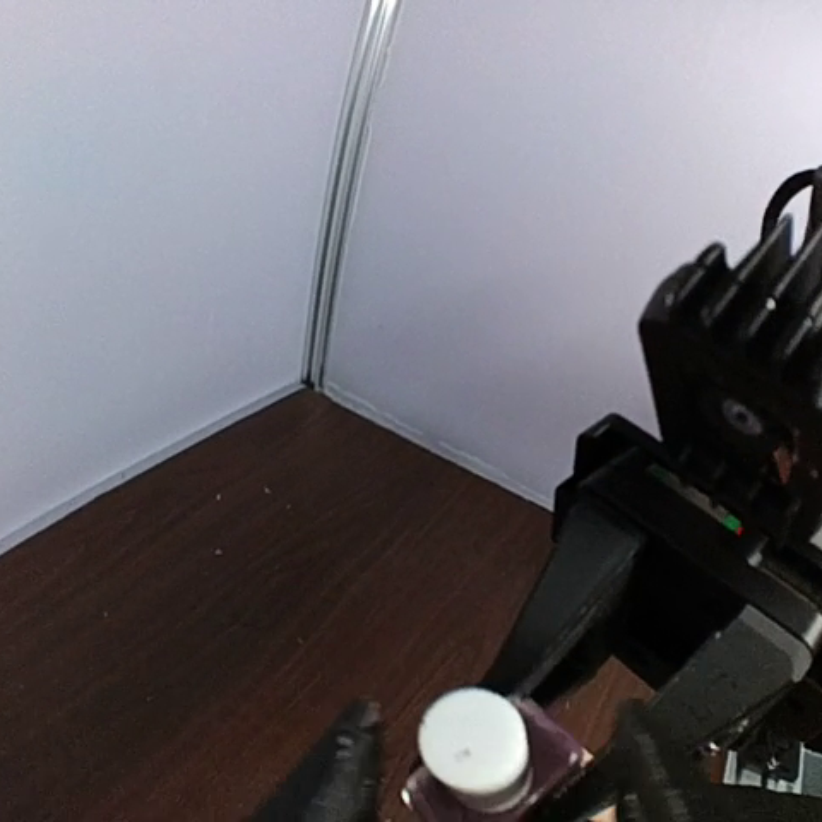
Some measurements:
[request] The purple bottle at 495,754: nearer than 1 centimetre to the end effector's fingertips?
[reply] no
